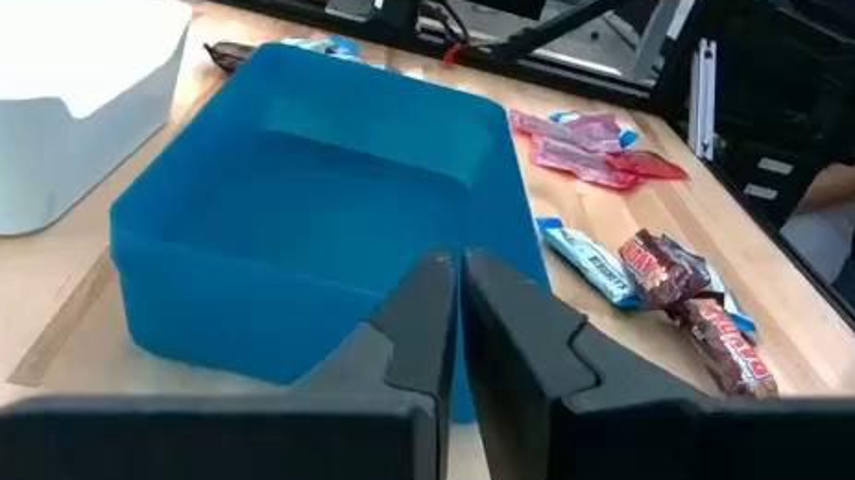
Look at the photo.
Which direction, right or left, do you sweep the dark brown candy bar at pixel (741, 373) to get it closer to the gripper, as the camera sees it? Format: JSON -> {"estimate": "left"}
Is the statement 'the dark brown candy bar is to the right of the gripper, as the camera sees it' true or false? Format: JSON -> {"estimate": "true"}
